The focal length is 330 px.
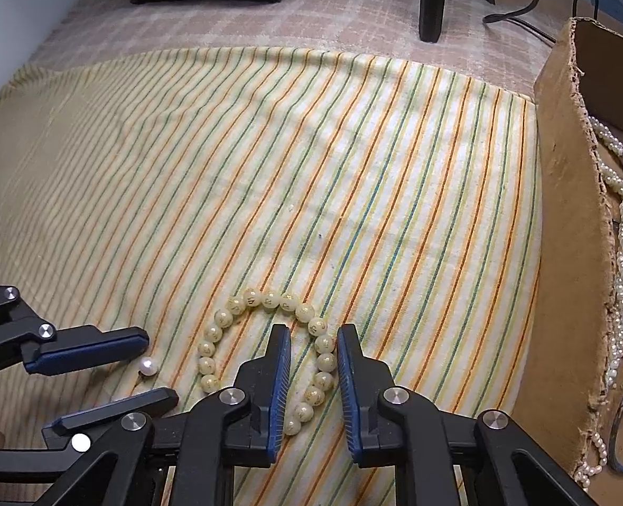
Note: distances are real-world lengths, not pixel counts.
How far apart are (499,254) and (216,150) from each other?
145mm

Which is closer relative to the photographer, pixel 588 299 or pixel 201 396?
pixel 588 299

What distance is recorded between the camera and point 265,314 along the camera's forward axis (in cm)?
13.0

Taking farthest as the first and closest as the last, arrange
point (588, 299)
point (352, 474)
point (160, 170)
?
point (160, 170), point (352, 474), point (588, 299)

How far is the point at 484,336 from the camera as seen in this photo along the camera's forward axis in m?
0.114

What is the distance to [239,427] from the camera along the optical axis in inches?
2.77

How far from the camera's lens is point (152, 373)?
4.95 inches

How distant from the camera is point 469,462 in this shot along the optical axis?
6.2cm

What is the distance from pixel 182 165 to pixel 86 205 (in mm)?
72

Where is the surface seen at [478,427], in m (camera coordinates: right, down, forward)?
(0.040, 0.042, 0.063)

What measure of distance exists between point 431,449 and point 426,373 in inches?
2.31

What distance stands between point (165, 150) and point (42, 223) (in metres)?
0.110

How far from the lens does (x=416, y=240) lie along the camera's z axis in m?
0.130

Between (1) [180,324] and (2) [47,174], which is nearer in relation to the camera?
(1) [180,324]

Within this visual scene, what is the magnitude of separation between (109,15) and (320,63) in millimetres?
329

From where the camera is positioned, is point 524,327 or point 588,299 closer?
point 588,299

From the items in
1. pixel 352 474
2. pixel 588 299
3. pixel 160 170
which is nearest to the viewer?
pixel 588 299

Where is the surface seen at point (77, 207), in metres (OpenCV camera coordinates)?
(-0.148, -0.028, 0.165)

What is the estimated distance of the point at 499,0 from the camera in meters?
0.190

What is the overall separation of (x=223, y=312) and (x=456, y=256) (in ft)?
0.326

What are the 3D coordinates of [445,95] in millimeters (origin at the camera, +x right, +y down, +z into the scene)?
(72, -85, 150)

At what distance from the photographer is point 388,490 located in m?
0.101

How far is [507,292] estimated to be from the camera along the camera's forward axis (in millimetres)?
118
